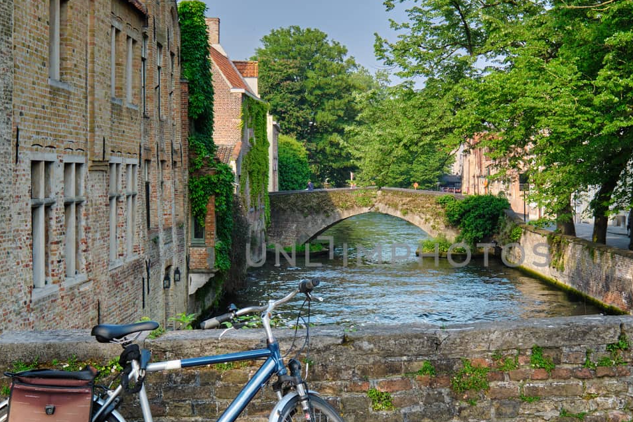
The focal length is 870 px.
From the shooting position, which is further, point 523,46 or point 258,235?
point 258,235

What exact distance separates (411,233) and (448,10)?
1260 inches

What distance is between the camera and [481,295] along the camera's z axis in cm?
3041

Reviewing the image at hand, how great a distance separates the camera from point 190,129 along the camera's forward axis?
25270 mm

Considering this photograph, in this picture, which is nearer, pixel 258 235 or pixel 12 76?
pixel 12 76

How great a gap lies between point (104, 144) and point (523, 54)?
1032cm

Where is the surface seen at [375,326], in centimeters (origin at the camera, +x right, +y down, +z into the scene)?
(33, 66, 491)

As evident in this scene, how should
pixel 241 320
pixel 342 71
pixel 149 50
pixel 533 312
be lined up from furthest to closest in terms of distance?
pixel 342 71, pixel 533 312, pixel 149 50, pixel 241 320

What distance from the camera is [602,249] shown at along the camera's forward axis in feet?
82.4

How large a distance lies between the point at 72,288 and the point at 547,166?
12.6 m

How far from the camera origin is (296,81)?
262 ft

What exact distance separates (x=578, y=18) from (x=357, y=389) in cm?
1489

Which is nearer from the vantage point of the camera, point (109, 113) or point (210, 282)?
point (109, 113)

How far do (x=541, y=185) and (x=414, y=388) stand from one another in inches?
736

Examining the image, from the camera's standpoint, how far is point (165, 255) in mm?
21873

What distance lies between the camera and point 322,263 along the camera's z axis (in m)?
43.5

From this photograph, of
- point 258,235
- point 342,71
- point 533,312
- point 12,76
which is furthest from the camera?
point 342,71

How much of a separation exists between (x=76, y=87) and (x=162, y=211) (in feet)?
24.3

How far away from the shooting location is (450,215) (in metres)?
44.4

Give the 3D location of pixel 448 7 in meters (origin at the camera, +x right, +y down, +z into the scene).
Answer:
(4.60, -7.07, 30.29)

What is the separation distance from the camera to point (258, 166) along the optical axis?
124 ft

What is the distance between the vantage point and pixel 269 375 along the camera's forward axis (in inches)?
165

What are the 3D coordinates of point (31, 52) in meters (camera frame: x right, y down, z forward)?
(-3.95, -2.21, 12.67)
